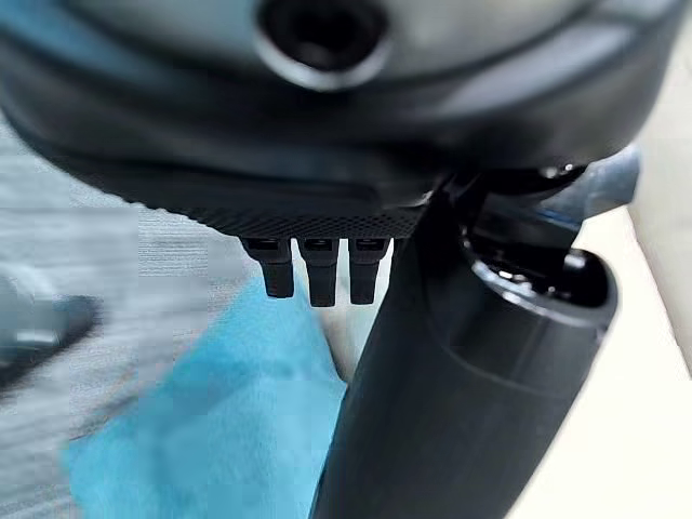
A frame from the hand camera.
What's the camera depth reading for the spot at pixel 583,488? Reply in plain English. The scene depth at the spot at pixel 583,488 is 12 in.
What's the camera depth reading for the spot at pixel 265,415? Reply in plain English. The scene depth at the spot at pixel 265,415 is 12 in.
What's the camera depth reading for the spot at pixel 646,356? Reply in plain English. The scene depth at the spot at pixel 646,356 is 16 in.
What's the camera depth reading for the spot at pixel 640,215? Reply in plain English. The scene depth at the spot at pixel 640,215 is 18 in.
What's the camera depth reading for the spot at pixel 653,415? Reply in plain English. The scene depth at the spot at pixel 653,415 is 15 in.
Is the spot at pixel 117,42 nearer than 1 in to the camera or not? No
Q: distance between the spot at pixel 265,415 and the spot at pixel 640,215? Reply in plain English. The spot at pixel 265,415 and the spot at pixel 640,215 are 22 in apart.
